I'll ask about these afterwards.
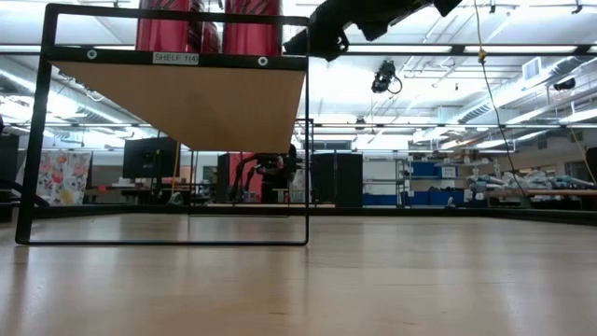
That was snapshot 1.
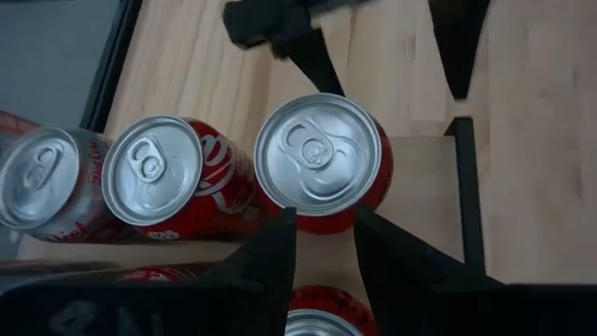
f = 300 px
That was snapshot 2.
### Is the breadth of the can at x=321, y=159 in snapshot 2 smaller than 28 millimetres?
no

